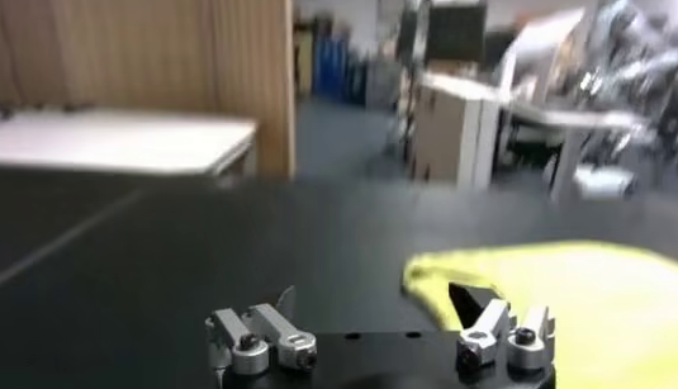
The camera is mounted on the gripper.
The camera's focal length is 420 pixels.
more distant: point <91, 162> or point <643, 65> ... point <643, 65>
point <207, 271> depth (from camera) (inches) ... 17.8
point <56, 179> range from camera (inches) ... 28.0
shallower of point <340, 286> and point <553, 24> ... point <340, 286>
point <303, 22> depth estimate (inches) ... 302.4
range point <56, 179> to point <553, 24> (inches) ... 106.1
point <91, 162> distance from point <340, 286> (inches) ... 24.8
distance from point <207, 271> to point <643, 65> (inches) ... 111.9
